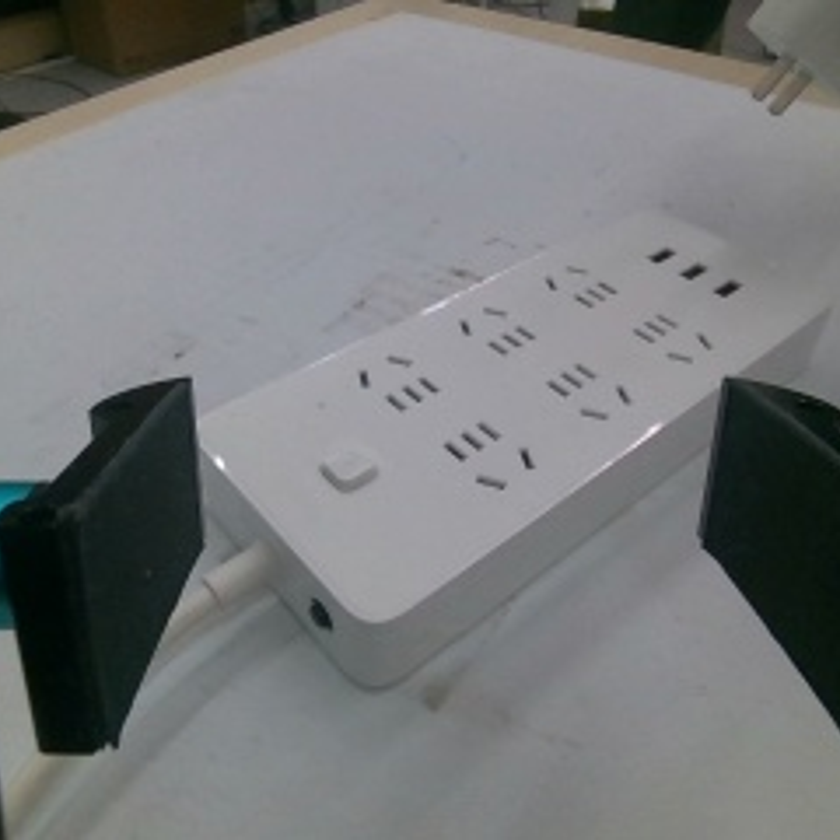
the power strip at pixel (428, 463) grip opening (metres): 0.09
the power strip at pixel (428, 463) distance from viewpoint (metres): 0.20
